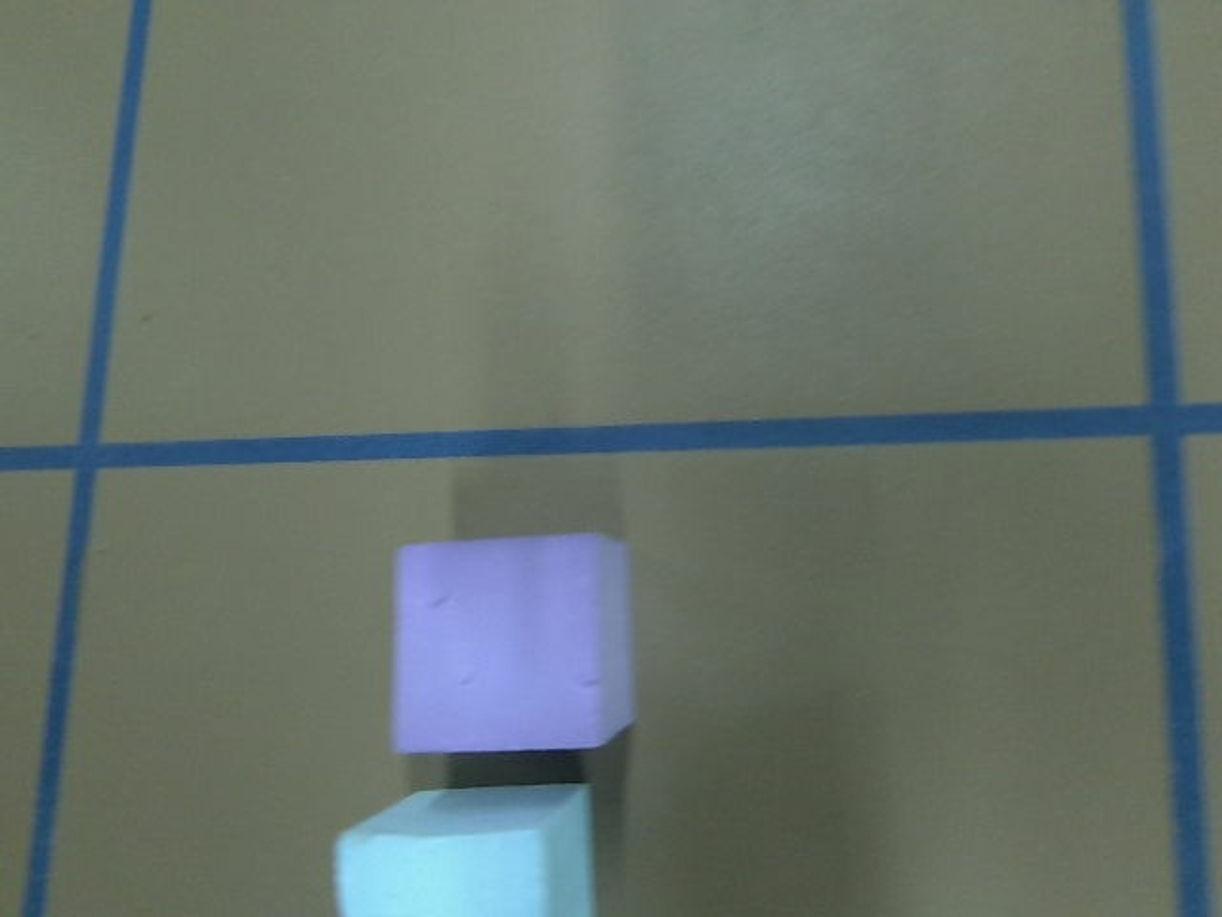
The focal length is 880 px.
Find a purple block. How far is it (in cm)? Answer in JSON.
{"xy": [516, 625], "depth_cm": 25.9}
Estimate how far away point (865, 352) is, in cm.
31.4
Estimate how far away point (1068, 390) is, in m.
0.301
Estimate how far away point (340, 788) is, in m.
0.323
